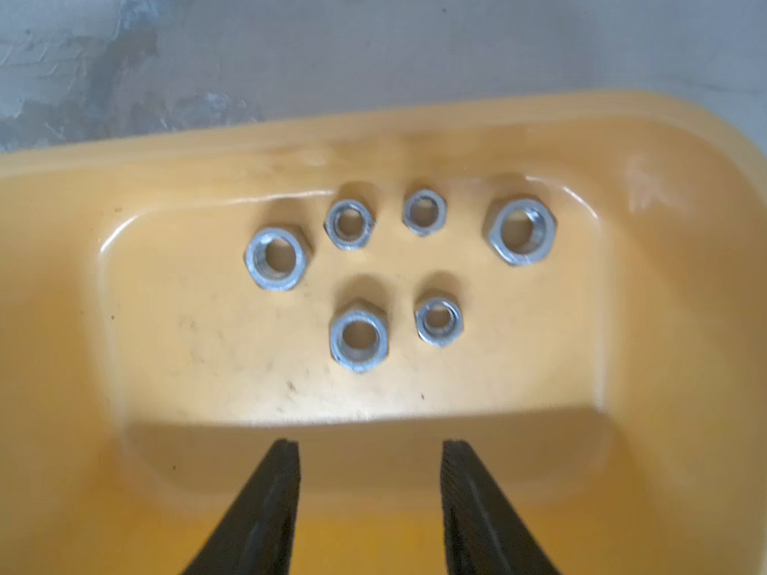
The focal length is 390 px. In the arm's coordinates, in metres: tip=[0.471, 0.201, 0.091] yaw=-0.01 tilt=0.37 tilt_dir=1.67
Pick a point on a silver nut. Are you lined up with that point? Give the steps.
Silver nut: pixel (359, 356)
Going straight down, the gripper lands at: (378, 367)
Offset right in the picture ~ -0.008 m
Offset up in the picture ~ 0.003 m
Picture right, in the arm's axes = (cos(yaw), sin(yaw)) = (cos(-0.01), sin(-0.01)) = (1.000, -0.010)
Picture up, in the arm's axes = (-sin(yaw), cos(yaw)) = (0.010, 1.000)
Move = offset right * picture right + offset up * picture up = -0.008 * (1.000, -0.010) + 0.003 * (0.010, 1.000) = (-0.008, 0.003) m
Target = tip + move = (0.471, 0.201) + (-0.008, 0.003) = (0.463, 0.204) m
Length of the move = sqrt((-0.008)**2 + 0.003**2) = 0.009 m
Lined up (within 0.02 m)? 0.009 < 0.02, so yes
